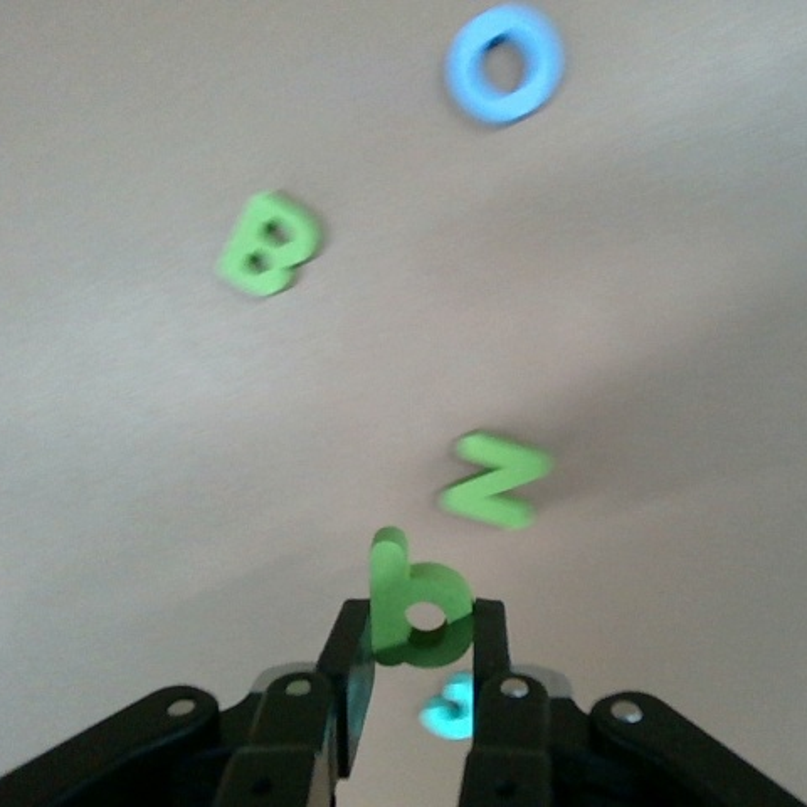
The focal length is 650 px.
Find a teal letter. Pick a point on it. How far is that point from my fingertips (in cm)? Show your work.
Where the fingertips would meet: pixel (421, 657), depth ≈ 16.4 cm
Teal letter: pixel (449, 705), depth ≈ 25.4 cm
Forward = object depth − fingertip depth = 25.4 − 16.4 = 9.0 cm
Right of the fingertips ≈ 0.5 cm
Down from the fingertips ≈ 5.3 cm
Total distance = √(forward² + right² + down²) = √(9.0² + 0.5² + 5.3²) = 10.5 cm
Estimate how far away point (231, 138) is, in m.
0.213
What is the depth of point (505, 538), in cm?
24.5
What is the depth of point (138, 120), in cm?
21.2
